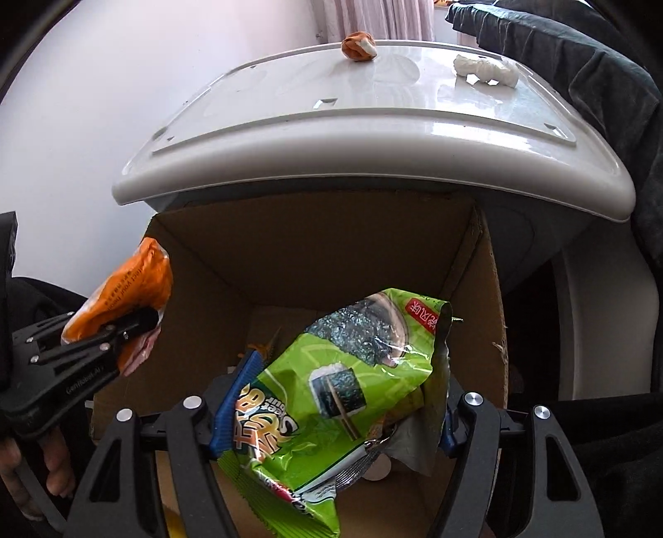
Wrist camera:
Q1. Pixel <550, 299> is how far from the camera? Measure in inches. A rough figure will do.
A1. 13 inches

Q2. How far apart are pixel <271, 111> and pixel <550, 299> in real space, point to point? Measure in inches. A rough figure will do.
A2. 20 inches

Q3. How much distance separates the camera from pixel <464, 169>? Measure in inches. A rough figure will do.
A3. 5 inches

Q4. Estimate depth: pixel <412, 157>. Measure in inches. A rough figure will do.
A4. 6 inches

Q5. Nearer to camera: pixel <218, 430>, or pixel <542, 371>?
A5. pixel <218, 430>

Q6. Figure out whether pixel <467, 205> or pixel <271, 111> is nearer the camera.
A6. pixel <467, 205>

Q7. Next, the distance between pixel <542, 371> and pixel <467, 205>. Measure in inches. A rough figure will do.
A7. 14 inches

